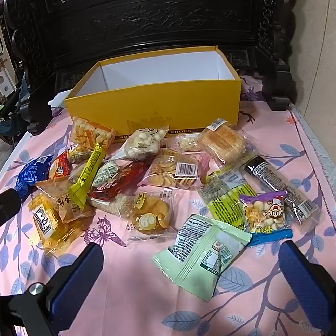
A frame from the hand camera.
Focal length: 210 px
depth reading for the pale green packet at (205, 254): 222 mm.
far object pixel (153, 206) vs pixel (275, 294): Pixel (153, 206).
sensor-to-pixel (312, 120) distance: 387 mm.
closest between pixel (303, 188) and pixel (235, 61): Pixel (303, 188).
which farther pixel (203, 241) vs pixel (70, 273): Pixel (203, 241).
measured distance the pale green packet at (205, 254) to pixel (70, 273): 176 mm.
